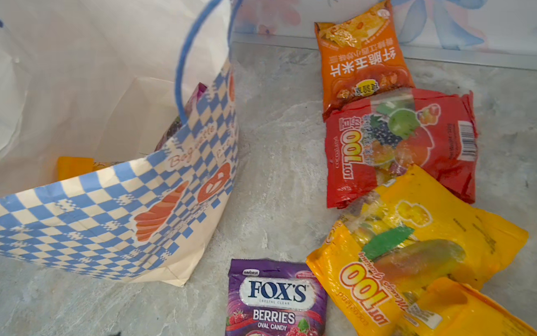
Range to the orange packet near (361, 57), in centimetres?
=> 42.7 centimetres
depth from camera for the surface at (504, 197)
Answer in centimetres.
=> 35.0 centimetres
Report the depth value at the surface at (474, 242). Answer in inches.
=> 11.0 inches
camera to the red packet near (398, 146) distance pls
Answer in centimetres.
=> 34.8 centimetres
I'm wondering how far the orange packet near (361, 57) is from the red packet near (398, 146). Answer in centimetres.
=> 15.1 centimetres
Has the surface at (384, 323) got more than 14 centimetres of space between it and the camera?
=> yes
